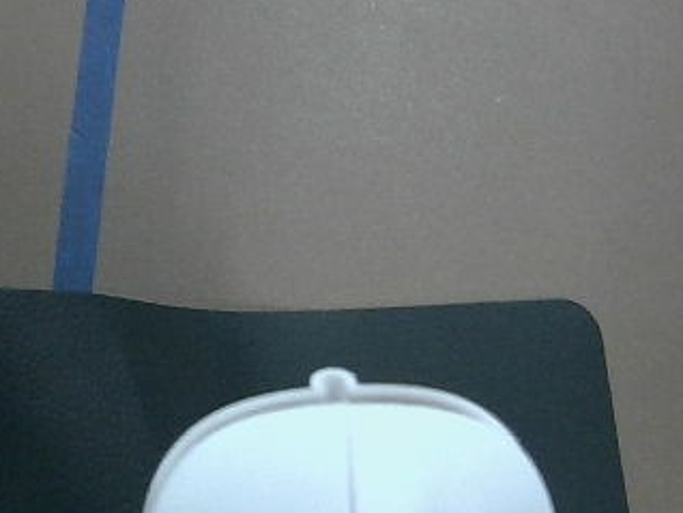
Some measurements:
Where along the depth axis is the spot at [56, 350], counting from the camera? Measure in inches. 8.6 in
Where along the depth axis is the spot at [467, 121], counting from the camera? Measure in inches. 11.2 in
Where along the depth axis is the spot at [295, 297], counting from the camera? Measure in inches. 10.3 in
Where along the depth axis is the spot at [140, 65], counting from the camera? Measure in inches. 10.3 in
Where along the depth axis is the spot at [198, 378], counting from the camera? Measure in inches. 9.3 in
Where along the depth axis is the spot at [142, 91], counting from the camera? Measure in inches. 10.3 in
